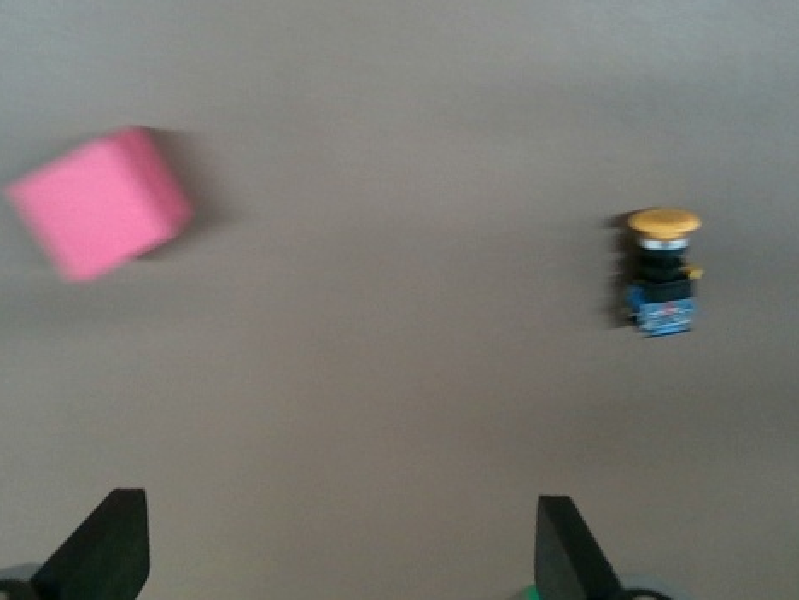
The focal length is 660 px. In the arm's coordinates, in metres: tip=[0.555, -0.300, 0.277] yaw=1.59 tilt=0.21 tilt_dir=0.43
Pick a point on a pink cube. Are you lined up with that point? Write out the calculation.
Pink cube: at (103, 204)
Going straight down, the gripper lands at: (332, 261)
Error right in the image ≈ -0.119 m
Error up in the image ≈ 0.050 m
Image right, in the arm's axes = (cos(yaw), sin(yaw)) = (cos(1.59), sin(1.59)) = (-0.019, 1.000)
Image up, in the arm's axes = (-sin(yaw), cos(yaw)) = (-1.000, -0.019)
Move = error right × image right + error up × image up = -0.119 × (-0.019, 1.000) + 0.050 × (-1.000, -0.019) = (-0.048, -0.120) m
New position = tip + move = (0.555, -0.300) + (-0.048, -0.120) = (0.507, -0.420) m
Distance to move = √((-0.048)² + (-0.120)²) = 0.129 m
Lined up (within 0.02 m)? 0.129 ≥ 0.02, so no
